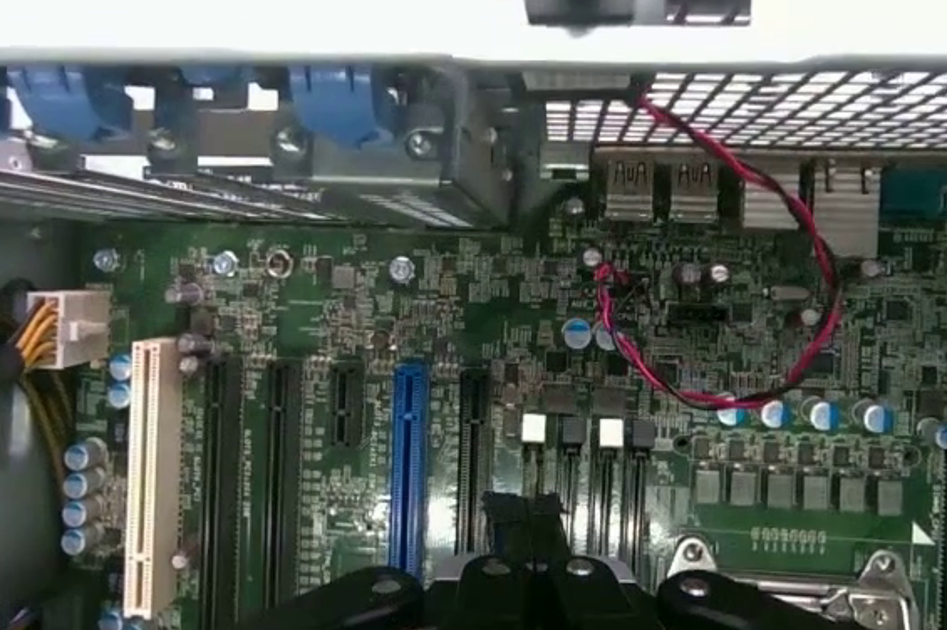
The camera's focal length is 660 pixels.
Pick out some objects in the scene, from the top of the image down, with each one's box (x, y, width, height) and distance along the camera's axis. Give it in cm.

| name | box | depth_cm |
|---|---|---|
| blue plastic clip | [8, 65, 124, 76] | 9.1 |
| blue plastic clip | [288, 65, 111, 84] | 8.6 |
| cylindrical capacitor | [164, 281, 40, 24] | 20.8 |
| white PCI slot | [122, 338, 61, 280] | 20.2 |
| cylindrical capacitor | [107, 354, 25, 28] | 20.9 |
| black expansion slot | [263, 359, 40, 249] | 20.3 |
| blue expansion slot | [389, 362, 40, 216] | 20.2 |
| black expansion slot | [456, 369, 37, 186] | 20.1 |
| cylindrical capacitor | [106, 382, 25, 27] | 20.8 |
| cylindrical capacitor | [801, 397, 37, 35] | 18.9 |
| cylindrical capacitor | [851, 399, 42, 35] | 18.8 |
| cylindrical capacitor | [759, 400, 30, 29] | 19.1 |
| cylindrical capacitor | [64, 437, 43, 34] | 21.1 |
| cylindrical capacitor | [62, 467, 45, 32] | 20.9 |
| cylindrical capacitor | [62, 496, 42, 32] | 20.9 |
| cylindrical capacitor | [60, 524, 44, 32] | 21.0 |

